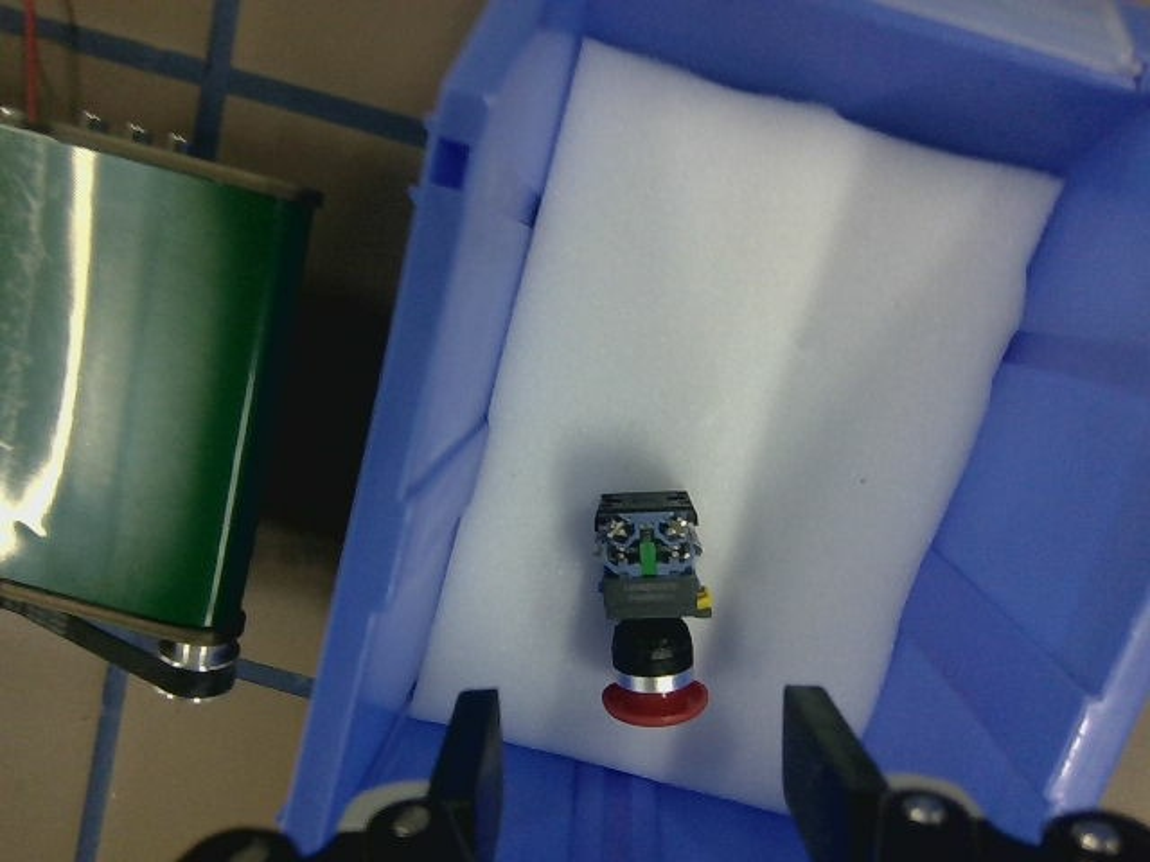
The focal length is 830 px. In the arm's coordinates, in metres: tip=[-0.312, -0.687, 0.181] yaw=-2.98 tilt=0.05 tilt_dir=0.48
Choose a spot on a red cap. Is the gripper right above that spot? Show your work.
Red cap: pixel (644, 710)
Where the gripper would land: (633, 557)
Offset right in the picture ≈ 0.003 m
Offset up in the picture ≈ -0.053 m
Picture right, in the arm's axes = (cos(yaw), sin(yaw)) = (cos(-2.98), sin(-2.98)) = (-0.987, -0.161)
Picture up, in the arm's axes = (-sin(yaw), cos(yaw)) = (0.161, -0.987)
Move = offset right × picture right + offset up × picture up = 0.003 × (-0.987, -0.161) + (-0.053) × (0.161, -0.987) = (-0.011, 0.052) m
New position = tip + move = (-0.312, -0.687) + (-0.011, 0.052) = (-0.323, -0.635) m
Length of the move = √((-0.011)² + 0.052²) = 0.053 m
Lined up (within 0.02 m)? 0.053 ≥ 0.02, so no
